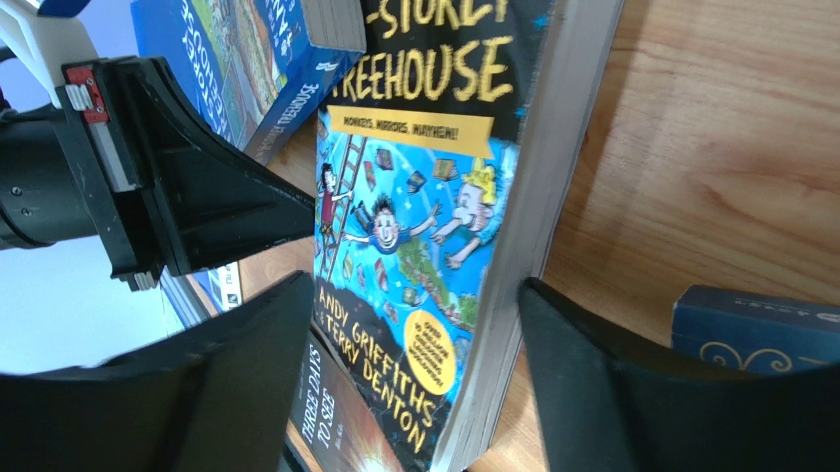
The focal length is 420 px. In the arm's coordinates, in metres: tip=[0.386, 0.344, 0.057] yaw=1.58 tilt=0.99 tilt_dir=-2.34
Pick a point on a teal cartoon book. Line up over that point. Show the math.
Teal cartoon book: pixel (415, 217)
Going straight down, the gripper lands at: (435, 275)
Gap right in the picture ~ -0.012 m
Gap up in the picture ~ 0.020 m
Picture right, in the arm's axes = (cos(yaw), sin(yaw)) = (cos(1.58), sin(1.58)) = (-0.009, 1.000)
Picture up, in the arm's axes = (-sin(yaw), cos(yaw)) = (-1.000, -0.009)
Move = gap right * picture right + gap up * picture up = -0.012 * (-0.009, 1.000) + 0.020 * (-1.000, -0.009) = (-0.020, -0.012) m
New position = tip + move = (0.386, 0.344) + (-0.020, -0.012) = (0.366, 0.332) m
Length of the move = sqrt((-0.020)**2 + (-0.012)**2) = 0.023 m
Lined up before the move (within 0.02 m)? 0.023 >= 0.02, so no
